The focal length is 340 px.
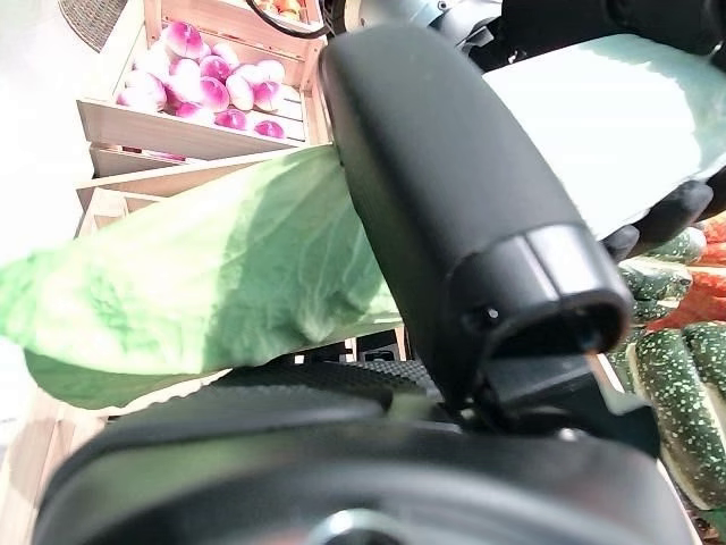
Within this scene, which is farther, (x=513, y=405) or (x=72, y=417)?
(x=72, y=417)

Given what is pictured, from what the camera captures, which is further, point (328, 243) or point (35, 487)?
point (35, 487)

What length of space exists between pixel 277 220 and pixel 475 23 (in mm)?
158

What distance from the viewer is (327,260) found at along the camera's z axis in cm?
9.8

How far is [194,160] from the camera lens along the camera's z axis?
51.3cm

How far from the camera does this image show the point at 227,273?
9.7cm

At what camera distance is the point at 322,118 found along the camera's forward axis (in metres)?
0.765

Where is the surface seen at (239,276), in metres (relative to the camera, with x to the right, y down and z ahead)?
(-0.034, 0.003, 0.098)

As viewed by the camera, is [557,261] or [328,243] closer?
[557,261]

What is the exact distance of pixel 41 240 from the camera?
748 mm

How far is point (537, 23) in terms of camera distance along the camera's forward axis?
0.510 ft

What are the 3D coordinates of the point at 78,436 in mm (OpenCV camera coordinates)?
(-278, 170, 339)

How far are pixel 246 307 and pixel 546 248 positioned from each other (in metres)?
0.077

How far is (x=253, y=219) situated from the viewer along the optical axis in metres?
0.098

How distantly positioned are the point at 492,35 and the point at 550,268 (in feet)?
0.569

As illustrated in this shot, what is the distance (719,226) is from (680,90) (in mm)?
333

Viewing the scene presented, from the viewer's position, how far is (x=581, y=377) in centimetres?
5.5
